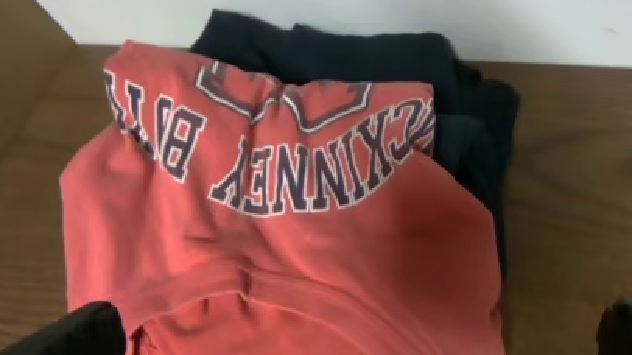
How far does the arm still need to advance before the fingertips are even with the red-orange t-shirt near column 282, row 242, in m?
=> I'd say 0.174 meters.
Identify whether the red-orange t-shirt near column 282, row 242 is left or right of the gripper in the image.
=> It's left for the red-orange t-shirt near column 282, row 242.
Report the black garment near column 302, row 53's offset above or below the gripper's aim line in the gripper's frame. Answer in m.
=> Move the gripper 0.049 meters down.
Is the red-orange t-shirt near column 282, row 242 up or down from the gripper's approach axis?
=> It's down.
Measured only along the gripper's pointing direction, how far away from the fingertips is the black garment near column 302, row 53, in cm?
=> 36.3 centimeters in the pointing direction.
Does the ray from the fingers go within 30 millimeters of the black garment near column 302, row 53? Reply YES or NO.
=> NO
